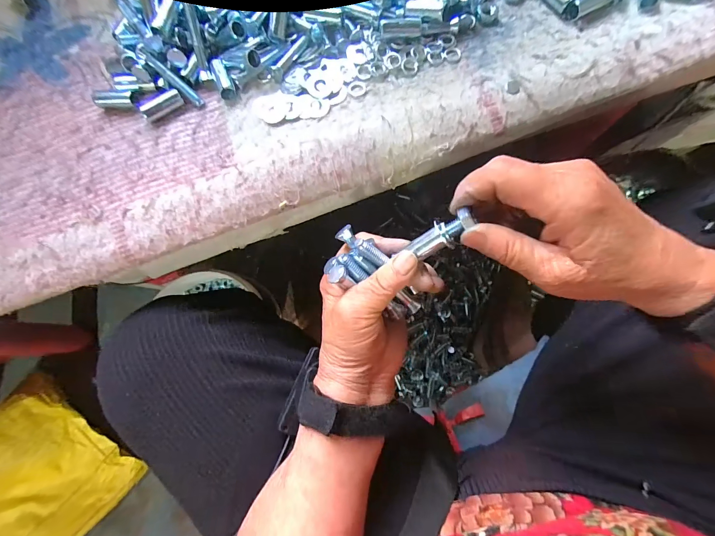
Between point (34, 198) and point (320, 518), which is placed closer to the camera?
point (320, 518)

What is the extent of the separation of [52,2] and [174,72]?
0.154m

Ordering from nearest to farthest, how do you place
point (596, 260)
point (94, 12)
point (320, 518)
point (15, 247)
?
1. point (596, 260)
2. point (320, 518)
3. point (15, 247)
4. point (94, 12)

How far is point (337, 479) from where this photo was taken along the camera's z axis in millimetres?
216

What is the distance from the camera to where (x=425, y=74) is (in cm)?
27.0

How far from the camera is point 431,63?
27.1 centimetres

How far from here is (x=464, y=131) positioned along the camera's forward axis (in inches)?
10.03

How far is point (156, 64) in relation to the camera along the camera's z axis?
25.5 centimetres

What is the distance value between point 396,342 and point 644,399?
23.8 cm

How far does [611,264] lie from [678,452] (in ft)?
0.754

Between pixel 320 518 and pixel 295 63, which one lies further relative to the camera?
pixel 295 63

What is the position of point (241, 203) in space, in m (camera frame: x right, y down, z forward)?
(-0.088, -0.049, 0.246)

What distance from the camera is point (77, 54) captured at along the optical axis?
0.283 meters

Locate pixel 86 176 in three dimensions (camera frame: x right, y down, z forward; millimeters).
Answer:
(-212, -72, 254)

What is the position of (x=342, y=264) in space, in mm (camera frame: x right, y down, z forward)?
(-10, -3, 216)

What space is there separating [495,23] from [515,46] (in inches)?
1.12

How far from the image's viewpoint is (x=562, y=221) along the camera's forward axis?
0.528 feet

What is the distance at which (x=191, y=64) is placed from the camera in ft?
0.876

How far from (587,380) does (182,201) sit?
1.325 ft

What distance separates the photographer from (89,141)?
0.262m

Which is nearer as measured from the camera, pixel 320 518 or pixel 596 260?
pixel 596 260

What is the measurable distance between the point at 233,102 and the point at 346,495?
312 millimetres

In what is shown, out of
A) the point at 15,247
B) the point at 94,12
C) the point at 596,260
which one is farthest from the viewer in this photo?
the point at 94,12
